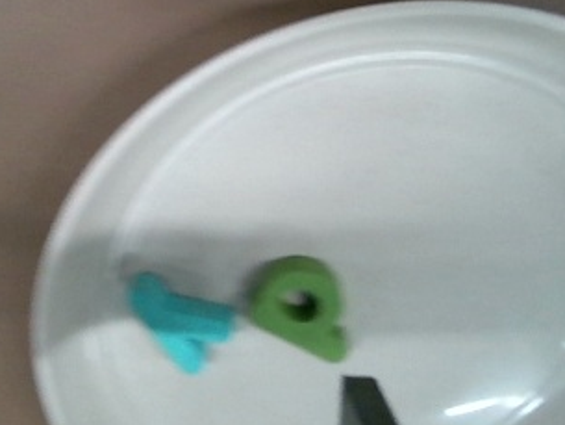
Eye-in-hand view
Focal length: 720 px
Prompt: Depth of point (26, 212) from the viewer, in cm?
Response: 20.2 cm

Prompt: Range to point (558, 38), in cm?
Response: 16.7 cm

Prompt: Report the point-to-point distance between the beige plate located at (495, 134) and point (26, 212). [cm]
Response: 13.1 cm

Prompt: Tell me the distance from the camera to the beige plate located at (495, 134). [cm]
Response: 19.4 cm

